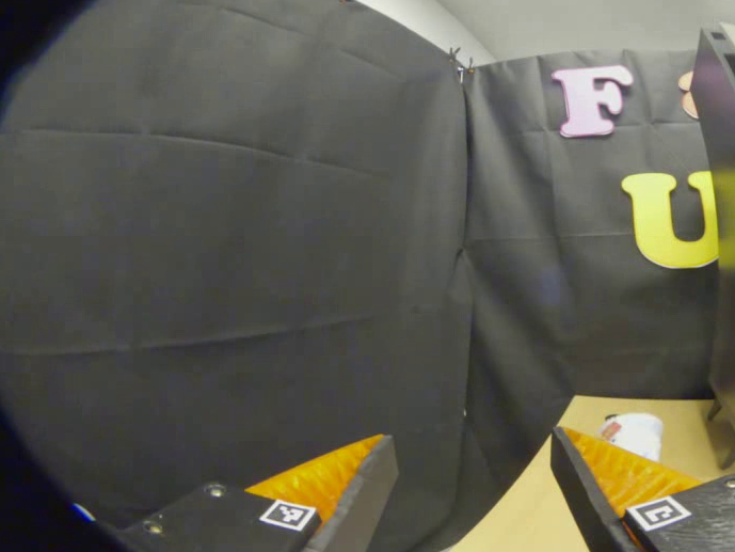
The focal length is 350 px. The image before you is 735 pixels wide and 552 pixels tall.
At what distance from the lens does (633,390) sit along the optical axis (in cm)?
80.2

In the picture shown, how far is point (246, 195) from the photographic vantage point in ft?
2.041

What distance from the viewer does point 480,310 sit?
1.097 metres

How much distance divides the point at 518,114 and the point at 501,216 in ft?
1.452

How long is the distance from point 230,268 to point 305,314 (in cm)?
19.6

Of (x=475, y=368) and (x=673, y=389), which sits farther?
(x=475, y=368)

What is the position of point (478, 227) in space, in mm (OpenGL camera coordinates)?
(367, 185, -1087)

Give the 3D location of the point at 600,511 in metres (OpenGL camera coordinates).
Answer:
(0.060, -0.084, -0.061)

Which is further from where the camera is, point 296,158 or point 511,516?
point 296,158

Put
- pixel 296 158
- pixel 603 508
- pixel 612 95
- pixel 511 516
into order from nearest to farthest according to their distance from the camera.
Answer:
1. pixel 603 508
2. pixel 511 516
3. pixel 296 158
4. pixel 612 95

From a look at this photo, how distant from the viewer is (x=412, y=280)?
0.950 m

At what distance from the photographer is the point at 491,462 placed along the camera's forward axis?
118.5cm

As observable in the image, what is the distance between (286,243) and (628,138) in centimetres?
106.3

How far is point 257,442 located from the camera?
606 millimetres

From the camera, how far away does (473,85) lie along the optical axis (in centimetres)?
111.9

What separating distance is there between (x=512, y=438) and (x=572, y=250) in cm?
85.3

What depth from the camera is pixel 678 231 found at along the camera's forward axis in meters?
0.672

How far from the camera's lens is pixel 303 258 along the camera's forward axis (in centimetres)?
71.5

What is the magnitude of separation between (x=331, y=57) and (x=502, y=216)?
0.778 m

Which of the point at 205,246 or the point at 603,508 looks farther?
the point at 205,246

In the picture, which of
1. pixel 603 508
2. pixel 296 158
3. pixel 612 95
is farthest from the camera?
pixel 612 95

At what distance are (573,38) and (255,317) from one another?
301.9cm

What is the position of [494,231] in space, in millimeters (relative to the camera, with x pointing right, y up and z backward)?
(413, 169, -1055)
